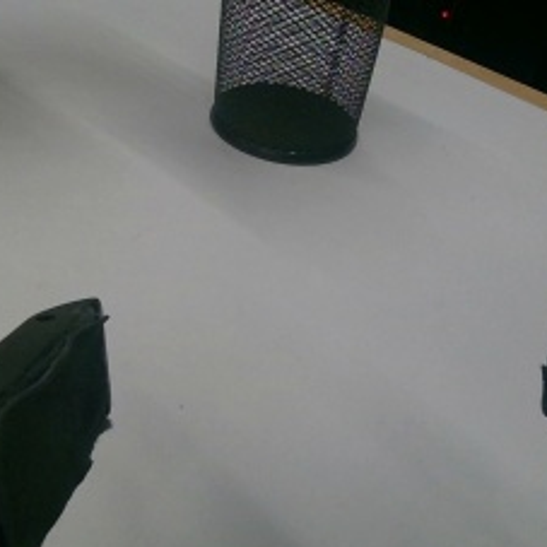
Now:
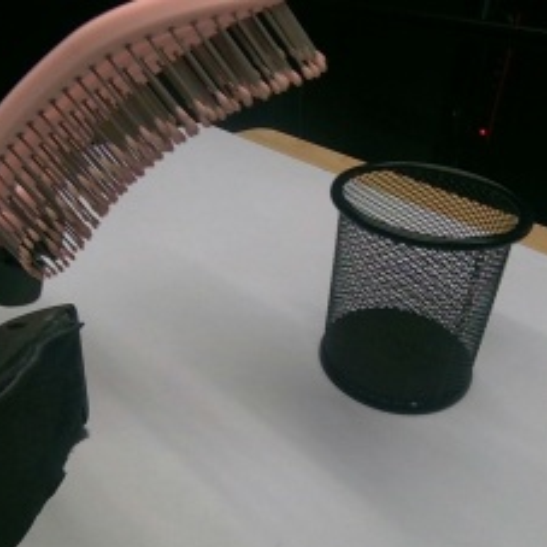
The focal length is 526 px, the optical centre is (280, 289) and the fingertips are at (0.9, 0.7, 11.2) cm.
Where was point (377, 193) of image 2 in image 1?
out of view
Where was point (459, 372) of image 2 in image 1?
[344, 128]
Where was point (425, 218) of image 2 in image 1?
out of view
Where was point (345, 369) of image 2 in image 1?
[235, 124]
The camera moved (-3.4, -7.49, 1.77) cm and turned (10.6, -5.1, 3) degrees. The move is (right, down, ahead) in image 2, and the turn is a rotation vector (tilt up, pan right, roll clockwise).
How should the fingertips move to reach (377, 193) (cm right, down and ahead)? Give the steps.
In image 1: out of view, so can't triangulate
Estimated depth ~ 27.3 cm
Right of the camera = (x - centre x) * depth / focal length = (377 - 280) * 27.3 / 526 = 5.0 cm
Down from the camera = (y - centre y) * depth / focal length = (193 - 289) * 27.3 / 526 = -5.0 cm
Offset = (right, down, depth) - fingertips = (5.0, -5.0, 27.3) - (0.9, 0.7, 11.2) = (4.1, -5.7, 16.1) cm
Between the fingers? no
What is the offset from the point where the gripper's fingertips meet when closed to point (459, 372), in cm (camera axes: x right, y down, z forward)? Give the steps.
In image 1: (344, 128)
Lens distortion: small
With the camera's turn undone = (344, 128) rotated by (-10.6, 5.1, -3) degrees = (383, 224)
Disparity in y = 224 - 372 = -148 px
Pixels from centre = 224 - 289 = -65 px
Depth = (focal length * move down - pixels from centre * move ahead) / disparity = (526 * (-7.49) - (-65) * 1.77) / (-148) = (-3939.74 - (-115.05)) / (-148) = -3824.69 / (-148) = 25.8 cm
Right of the camera = (x - centre x) * depth / focal length = (459 - 280) * 25.8 / 526 = 8.8 cm
Down from the camera = (y - centre y) * depth / focal length = (372 - 289) * 25.8 / 526 = 4.1 cm
Offset = (right, down, depth) - fingertips = (8.8, 4.1, 25.8) - (0.9, 0.7, 11.2) = (7.9, 3.4, 14.6) cm
Between the fingers? no
